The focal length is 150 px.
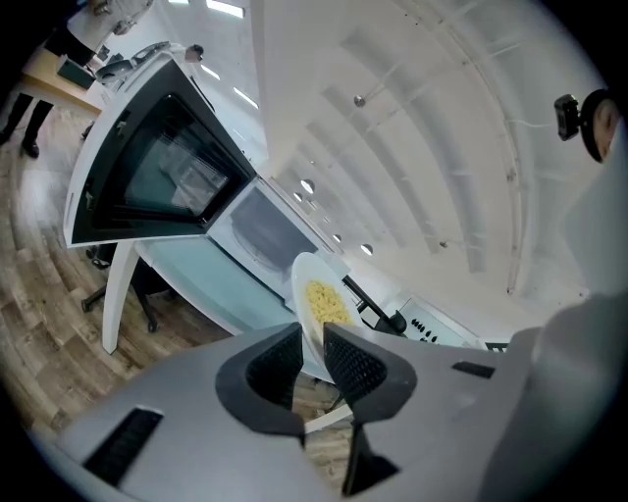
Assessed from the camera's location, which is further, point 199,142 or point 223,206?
point 223,206

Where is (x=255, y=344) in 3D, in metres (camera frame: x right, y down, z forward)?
(-0.033, 0.053, 0.072)

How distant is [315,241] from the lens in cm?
48.0

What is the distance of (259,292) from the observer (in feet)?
1.464

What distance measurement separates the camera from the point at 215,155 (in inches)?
8.53

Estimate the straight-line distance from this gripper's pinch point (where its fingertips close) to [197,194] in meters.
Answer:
0.366

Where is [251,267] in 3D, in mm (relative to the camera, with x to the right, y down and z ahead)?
(-200, 54, 457)

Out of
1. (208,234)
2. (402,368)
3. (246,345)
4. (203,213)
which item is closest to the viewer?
(402,368)

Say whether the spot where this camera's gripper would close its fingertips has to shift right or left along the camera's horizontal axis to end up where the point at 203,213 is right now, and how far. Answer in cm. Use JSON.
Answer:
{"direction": "left", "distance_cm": 30.2}

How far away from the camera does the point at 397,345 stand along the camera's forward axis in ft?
0.214

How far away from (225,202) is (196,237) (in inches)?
5.27

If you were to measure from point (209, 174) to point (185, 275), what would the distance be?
0.718ft

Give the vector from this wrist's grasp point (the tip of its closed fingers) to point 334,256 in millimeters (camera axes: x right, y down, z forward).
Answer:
(59, -34, 369)

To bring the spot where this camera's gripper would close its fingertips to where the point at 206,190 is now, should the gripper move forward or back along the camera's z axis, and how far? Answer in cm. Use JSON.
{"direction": "forward", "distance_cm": 17.7}

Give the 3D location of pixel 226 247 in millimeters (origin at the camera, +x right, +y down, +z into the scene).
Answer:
(-274, -9, 426)

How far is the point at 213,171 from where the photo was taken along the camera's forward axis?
0.253 metres

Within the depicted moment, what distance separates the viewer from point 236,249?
0.439 metres

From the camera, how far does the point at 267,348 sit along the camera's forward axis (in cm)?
7.1

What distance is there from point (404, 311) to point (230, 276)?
6.696m

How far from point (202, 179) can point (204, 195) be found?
0.176 ft

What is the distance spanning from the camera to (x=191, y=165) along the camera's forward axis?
20.0 cm

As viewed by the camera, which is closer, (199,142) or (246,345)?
(246,345)

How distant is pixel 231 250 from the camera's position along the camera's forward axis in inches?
17.00

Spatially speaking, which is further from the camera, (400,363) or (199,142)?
(199,142)

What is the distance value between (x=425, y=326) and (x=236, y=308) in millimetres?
6841

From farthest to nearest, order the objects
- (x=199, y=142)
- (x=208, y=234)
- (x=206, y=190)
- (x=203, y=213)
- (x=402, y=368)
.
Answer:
(x=208, y=234), (x=203, y=213), (x=206, y=190), (x=199, y=142), (x=402, y=368)

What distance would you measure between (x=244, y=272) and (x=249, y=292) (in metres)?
0.091
